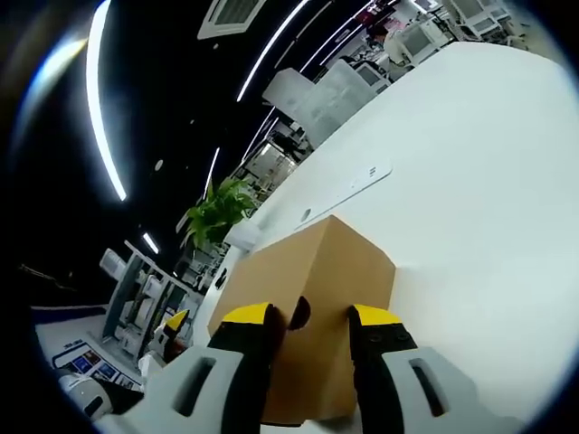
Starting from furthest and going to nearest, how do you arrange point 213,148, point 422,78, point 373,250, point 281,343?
point 213,148 → point 422,78 → point 373,250 → point 281,343

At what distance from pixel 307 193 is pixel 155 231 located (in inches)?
182.19

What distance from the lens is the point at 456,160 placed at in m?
0.164

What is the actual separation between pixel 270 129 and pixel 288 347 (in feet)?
18.165

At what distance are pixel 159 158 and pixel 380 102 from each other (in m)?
3.591

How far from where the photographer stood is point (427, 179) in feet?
0.643

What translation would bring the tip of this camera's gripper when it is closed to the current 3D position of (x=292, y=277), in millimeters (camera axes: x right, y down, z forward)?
(-20, -15, 2)

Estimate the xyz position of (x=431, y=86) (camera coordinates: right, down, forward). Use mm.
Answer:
(303, -321, 290)

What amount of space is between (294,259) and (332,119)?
94.8 centimetres

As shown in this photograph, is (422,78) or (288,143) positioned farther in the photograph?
(288,143)

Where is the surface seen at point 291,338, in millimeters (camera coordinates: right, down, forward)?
(-7, 67, 93)

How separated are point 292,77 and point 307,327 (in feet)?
18.702

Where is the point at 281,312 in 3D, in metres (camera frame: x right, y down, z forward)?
(-0.014, 0.058, 0.109)

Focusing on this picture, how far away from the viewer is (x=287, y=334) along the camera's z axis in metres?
0.093

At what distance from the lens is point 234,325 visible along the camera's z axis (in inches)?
3.32

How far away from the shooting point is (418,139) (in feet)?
0.824

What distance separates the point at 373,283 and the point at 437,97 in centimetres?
38.4

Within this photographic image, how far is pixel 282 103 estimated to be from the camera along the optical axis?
4.510 metres

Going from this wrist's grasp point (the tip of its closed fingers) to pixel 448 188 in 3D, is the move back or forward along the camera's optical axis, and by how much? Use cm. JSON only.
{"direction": "forward", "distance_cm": 3.3}

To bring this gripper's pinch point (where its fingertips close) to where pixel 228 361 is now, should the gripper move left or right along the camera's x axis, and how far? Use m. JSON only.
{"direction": "left", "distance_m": 0.041}

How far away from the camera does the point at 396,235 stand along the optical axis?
19.7cm

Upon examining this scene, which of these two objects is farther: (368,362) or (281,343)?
(281,343)

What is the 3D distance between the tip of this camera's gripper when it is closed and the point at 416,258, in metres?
0.103

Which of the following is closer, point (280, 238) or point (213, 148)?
point (280, 238)

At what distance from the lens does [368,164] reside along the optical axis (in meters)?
0.353

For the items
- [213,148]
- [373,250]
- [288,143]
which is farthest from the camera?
[288,143]

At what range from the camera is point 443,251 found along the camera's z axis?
13.4 centimetres
